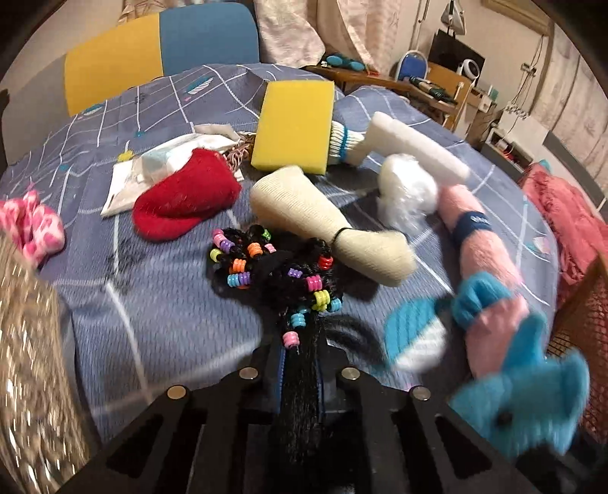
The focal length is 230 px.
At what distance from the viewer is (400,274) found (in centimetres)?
12.0

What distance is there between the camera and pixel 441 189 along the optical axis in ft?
0.573

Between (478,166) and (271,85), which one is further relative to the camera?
(478,166)

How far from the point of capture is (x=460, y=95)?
1.141m

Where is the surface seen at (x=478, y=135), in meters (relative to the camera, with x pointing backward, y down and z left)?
(-1.655, -1.392, -1.933)

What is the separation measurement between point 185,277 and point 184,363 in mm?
56

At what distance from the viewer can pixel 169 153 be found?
0.548ft

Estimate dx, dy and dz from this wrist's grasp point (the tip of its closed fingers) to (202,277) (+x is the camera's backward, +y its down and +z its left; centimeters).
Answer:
(-0.9, -2.7, 6.0)

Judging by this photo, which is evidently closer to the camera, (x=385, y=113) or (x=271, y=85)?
(x=271, y=85)

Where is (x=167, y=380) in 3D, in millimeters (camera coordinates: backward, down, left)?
(-101, 62, 70)

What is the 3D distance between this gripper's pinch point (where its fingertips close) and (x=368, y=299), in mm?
48

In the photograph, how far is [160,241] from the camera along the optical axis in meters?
0.158

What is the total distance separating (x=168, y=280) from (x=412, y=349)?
0.527 feet

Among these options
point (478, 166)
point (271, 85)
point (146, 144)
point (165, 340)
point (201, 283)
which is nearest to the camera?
point (165, 340)

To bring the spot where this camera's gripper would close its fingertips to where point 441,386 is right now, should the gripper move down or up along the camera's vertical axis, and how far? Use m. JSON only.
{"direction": "down", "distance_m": 0.040}

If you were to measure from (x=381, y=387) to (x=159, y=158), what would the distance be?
0.230m

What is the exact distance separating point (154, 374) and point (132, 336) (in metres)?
0.030

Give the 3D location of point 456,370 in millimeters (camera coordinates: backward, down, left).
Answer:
(-116, 69, -103)

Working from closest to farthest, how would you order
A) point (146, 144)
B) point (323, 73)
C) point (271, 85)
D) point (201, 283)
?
1. point (201, 283)
2. point (271, 85)
3. point (146, 144)
4. point (323, 73)

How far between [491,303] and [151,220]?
0.245 m

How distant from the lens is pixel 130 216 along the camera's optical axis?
171 mm

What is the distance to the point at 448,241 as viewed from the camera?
186 mm

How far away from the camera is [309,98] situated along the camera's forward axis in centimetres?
18.3

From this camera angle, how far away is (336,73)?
2.048ft

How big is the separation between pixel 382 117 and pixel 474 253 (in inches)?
5.08

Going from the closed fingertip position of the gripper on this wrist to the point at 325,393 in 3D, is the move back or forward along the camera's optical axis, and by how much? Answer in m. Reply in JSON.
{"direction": "back", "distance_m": 0.061}

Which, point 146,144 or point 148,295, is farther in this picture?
point 146,144
